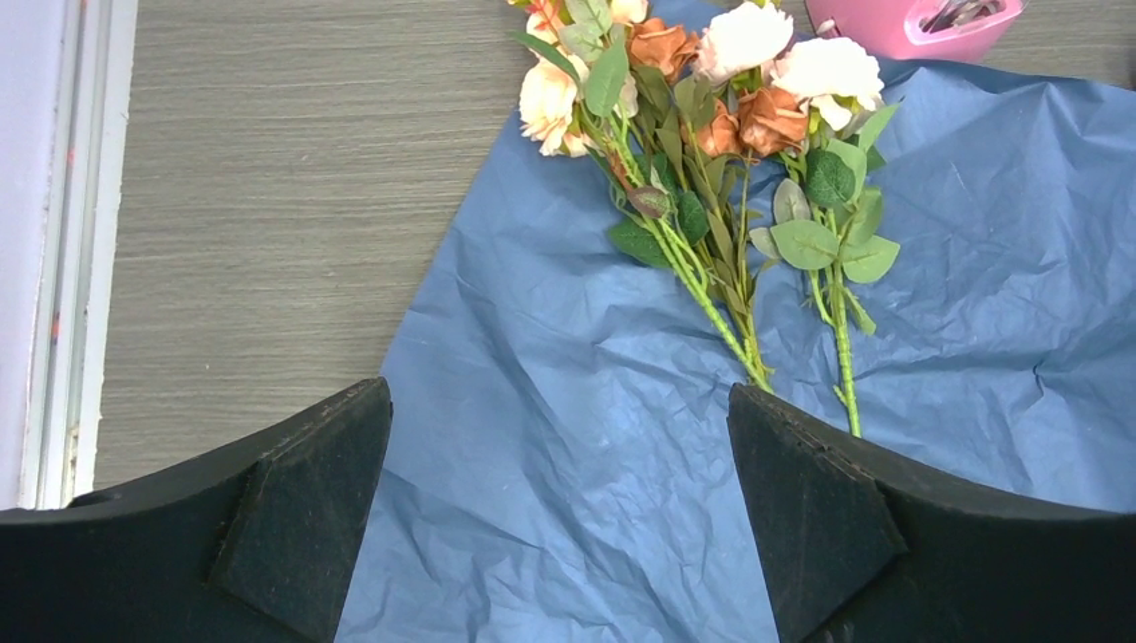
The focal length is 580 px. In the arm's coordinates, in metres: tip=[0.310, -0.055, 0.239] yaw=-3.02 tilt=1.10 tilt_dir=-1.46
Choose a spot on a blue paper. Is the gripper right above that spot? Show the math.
Blue paper: at (557, 529)
Going straight down, the gripper lands at: (552, 429)
Gap right in the image ≈ 0.004 m
Gap up in the image ≈ -0.058 m
Image right, in the arm's axes = (cos(yaw), sin(yaw)) = (cos(-3.02), sin(-3.02)) = (-0.993, -0.121)
Image up, in the arm's axes = (-sin(yaw), cos(yaw)) = (0.121, -0.993)
Move = gap right × image right + gap up × image up = 0.004 × (-0.993, -0.121) + (-0.058) × (0.121, -0.993) = (-0.011, 0.057) m
New position = tip + move = (0.310, -0.055) + (-0.011, 0.057) = (0.299, 0.002) m
Distance to move = √((-0.011)² + 0.057²) = 0.058 m
Lined up (within 0.02 m)? 0.058 ≥ 0.02, so no
